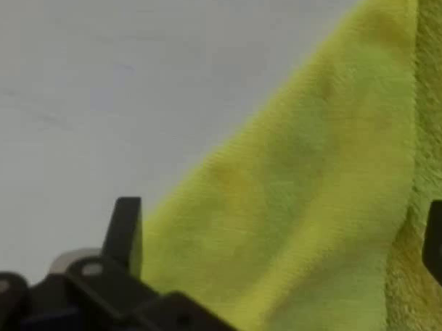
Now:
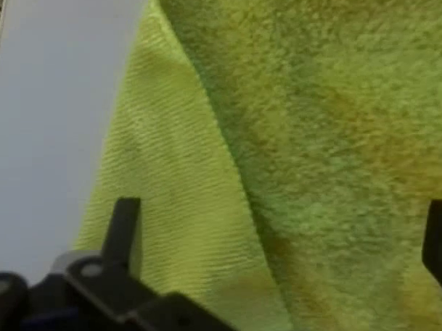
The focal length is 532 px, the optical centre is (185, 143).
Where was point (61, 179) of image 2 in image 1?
[18, 24]
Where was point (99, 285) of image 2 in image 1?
on the gripper
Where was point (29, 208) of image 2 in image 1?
out of view
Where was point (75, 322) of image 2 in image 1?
on the gripper
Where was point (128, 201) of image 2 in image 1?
on the gripper
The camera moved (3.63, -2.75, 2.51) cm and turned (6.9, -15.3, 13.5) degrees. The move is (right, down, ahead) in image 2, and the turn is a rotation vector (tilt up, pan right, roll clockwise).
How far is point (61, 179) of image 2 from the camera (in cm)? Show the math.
Same point in image 1: (18, 24)
Lens distortion: small
Corrected for the turn = (18, 24) rotated by (-6.9, 15.3, -13.5) degrees = (151, 117)
Parallax in x = 151 − 61 = 90 px
Pixels from centre = 151 − 185 = -34 px
Depth = (focal length × move right − pixels from centre × move ahead) ÷ parallax = (532 × 3.63 − (-34) × 2.51) ÷ 90 = (1931.16 − (-85.34)) ÷ 90 = 2016.5 ÷ 90 = 22.4 cm
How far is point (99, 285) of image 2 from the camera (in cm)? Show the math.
Same point in image 1: it moves with the camera, so can't triangulate
Depth by eye ≈ 10.9 cm
